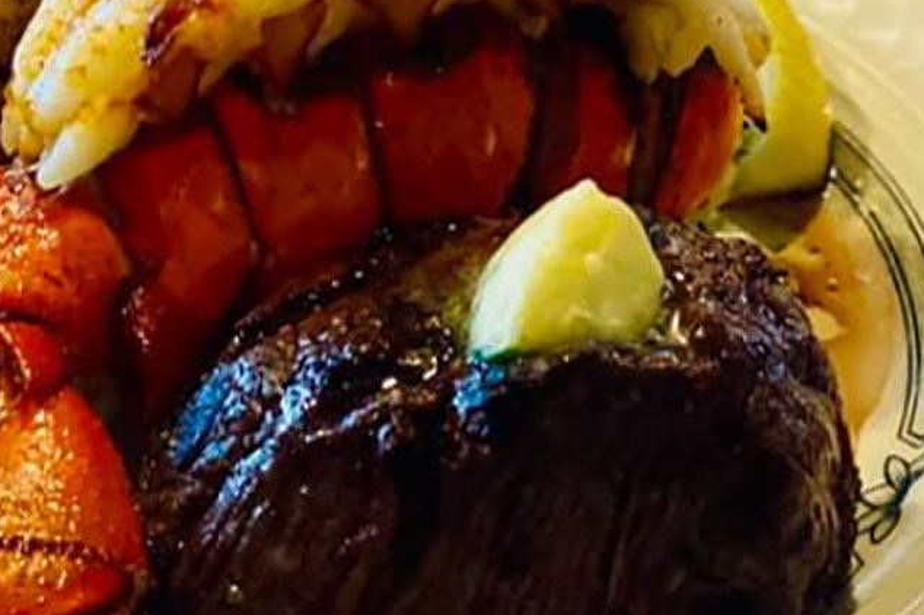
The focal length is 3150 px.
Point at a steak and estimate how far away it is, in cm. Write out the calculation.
Location: (491, 504)
Edges: (156, 557), (848, 442)
Size in pixels = √((848 − 156)² + (557 − 442)²) = 701 px
True size ≈ 9.4 cm
Depth = focal length × true size / size in pixels = 3150 × 9.4 / 701 = 42.2 cm
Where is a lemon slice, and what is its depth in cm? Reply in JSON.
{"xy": [781, 93], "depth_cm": 52.4}
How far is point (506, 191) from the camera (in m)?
0.49
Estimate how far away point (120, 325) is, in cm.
46.5
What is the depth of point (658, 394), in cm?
41.3
